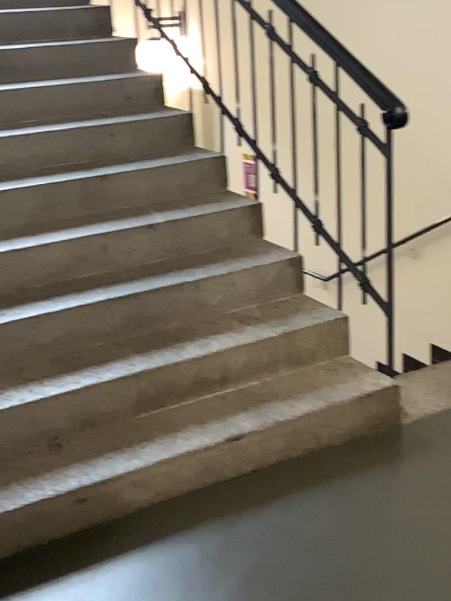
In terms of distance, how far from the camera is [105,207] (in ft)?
12.6

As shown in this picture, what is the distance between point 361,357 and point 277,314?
34cm

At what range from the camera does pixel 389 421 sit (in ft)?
11.0

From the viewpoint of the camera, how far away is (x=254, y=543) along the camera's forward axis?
273 centimetres

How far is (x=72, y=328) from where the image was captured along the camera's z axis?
3.36m

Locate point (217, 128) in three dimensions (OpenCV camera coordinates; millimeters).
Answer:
(-39, -747, 4276)

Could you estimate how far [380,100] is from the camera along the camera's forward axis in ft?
10.00

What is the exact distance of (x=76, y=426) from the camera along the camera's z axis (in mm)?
3084

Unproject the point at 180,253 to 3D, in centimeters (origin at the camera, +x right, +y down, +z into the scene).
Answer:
(-17, -17, 372)

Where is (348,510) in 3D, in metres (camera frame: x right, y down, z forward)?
(0.35, 0.59, 2.85)

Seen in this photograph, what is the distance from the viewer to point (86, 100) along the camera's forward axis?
14.4ft

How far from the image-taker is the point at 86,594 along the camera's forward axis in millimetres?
2571

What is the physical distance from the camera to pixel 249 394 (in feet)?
10.8
